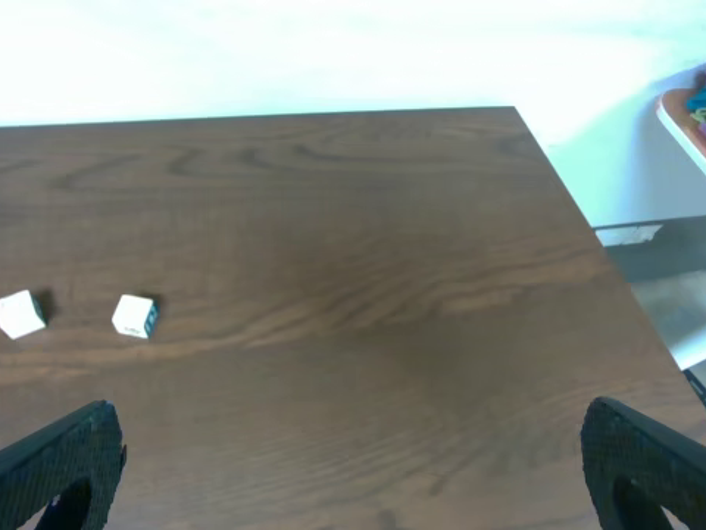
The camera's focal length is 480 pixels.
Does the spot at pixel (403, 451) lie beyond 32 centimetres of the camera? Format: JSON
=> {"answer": true}
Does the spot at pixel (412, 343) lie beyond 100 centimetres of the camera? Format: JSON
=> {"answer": false}
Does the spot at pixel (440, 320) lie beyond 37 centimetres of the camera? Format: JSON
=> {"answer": true}
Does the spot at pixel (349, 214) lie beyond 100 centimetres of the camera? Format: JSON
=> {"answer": false}
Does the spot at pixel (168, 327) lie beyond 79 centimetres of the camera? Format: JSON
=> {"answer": false}
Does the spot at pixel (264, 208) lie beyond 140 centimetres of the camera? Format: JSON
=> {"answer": false}
